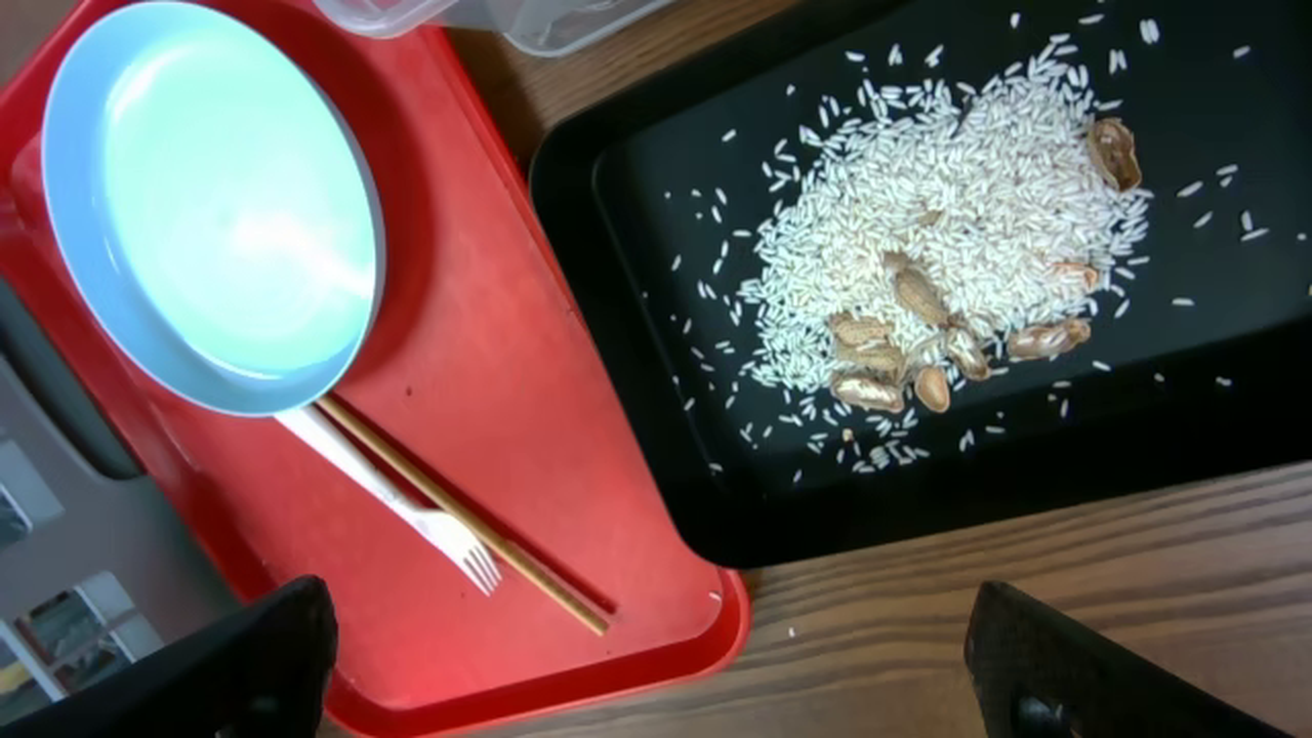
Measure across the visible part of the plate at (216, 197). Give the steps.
Real size ≈ 18.3 cm
Edge pixels: (76, 44), (345, 372)
Size in pixels = √((345 - 76)² + (372 - 44)²) = 424 px
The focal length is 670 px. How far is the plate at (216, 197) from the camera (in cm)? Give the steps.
Distance = focal length · real size / size in pixels = 670 · 18.3 / 424 = 28.9 cm
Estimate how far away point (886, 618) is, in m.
0.305
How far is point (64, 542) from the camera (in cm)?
35.5
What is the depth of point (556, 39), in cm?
25.3
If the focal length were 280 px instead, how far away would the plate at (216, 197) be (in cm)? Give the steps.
Distance = focal length · real size / size in pixels = 280 · 18.3 / 424 = 12.1 cm
